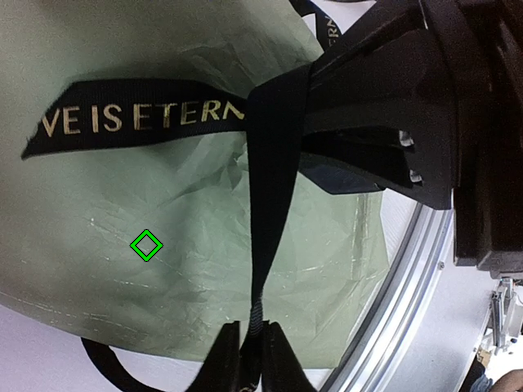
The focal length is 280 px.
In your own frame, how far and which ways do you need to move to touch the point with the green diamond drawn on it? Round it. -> Left by 5cm, up by 2cm, forward by 3cm
